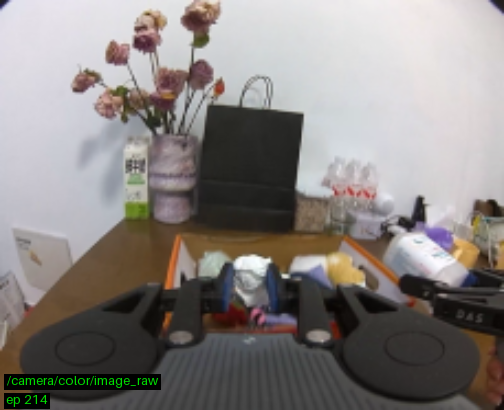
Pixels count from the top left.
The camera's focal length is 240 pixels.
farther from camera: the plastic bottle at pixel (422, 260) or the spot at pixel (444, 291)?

plastic bottle at pixel (422, 260)

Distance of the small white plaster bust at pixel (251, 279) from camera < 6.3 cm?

nope

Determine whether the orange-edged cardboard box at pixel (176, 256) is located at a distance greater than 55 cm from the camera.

nope

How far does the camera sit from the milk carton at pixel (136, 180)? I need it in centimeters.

60.7

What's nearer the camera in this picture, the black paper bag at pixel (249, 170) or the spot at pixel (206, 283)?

spot at pixel (206, 283)

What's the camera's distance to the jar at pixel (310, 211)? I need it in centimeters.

65.2

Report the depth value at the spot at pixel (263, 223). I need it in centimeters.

64.4

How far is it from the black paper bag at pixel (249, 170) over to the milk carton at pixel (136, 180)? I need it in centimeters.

31.9

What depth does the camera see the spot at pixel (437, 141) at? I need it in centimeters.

71.0

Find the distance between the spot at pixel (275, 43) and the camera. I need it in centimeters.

60.0

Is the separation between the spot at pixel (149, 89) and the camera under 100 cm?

yep

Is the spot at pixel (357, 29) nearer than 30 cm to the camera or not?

nope

